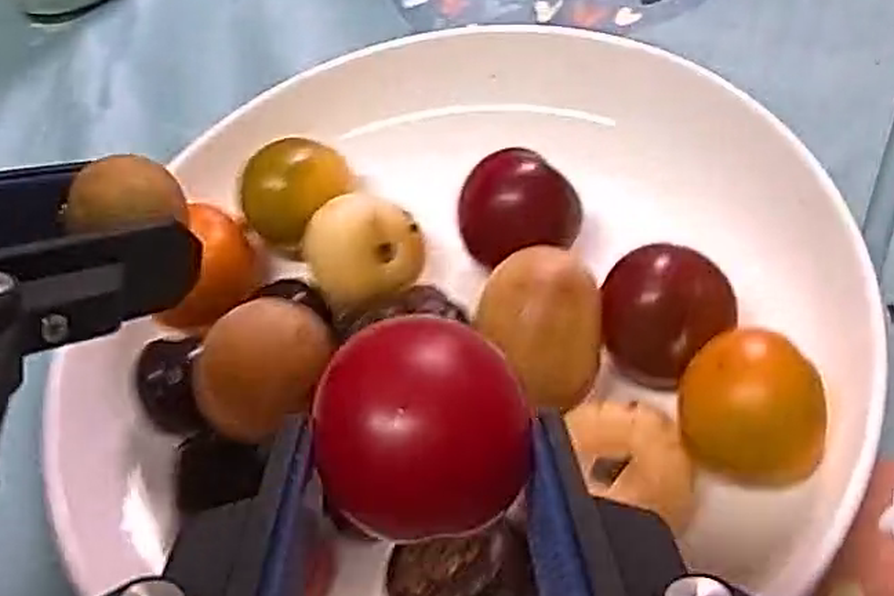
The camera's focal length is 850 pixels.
### Is a small leftward camera yaw a good way to centre the white plate at (664, 151)?
no

### Suppose the left side of the image were blacked out. Would the part of the white plate at (664, 151) be hidden?
no

